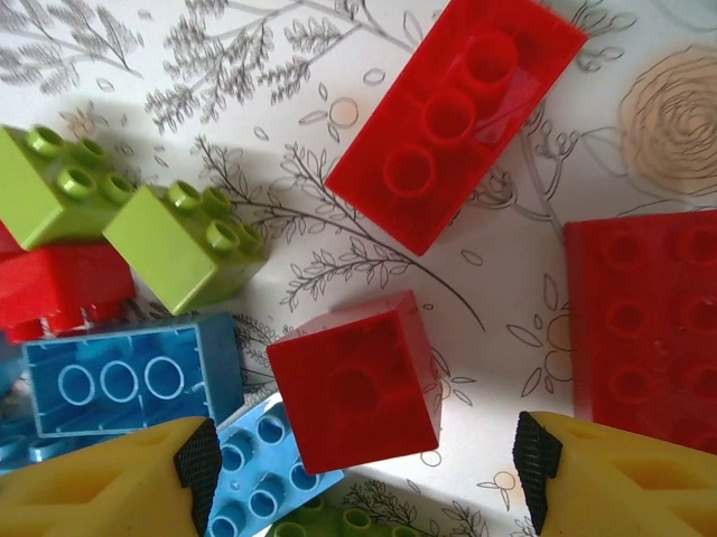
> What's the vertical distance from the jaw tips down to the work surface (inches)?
1.8 in
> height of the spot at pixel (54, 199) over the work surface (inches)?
1.2 in
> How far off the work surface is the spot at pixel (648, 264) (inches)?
0.9 in
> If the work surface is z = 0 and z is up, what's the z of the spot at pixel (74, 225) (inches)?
0.9 in
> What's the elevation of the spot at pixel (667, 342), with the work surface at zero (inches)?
0.9 in
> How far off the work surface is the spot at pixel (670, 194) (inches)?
0.0 in
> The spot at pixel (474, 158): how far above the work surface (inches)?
0.8 in
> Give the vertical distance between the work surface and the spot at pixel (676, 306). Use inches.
0.9 in
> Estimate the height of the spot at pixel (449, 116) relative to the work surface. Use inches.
0.8 in
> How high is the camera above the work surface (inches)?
5.3 in
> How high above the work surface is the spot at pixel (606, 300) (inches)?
0.8 in
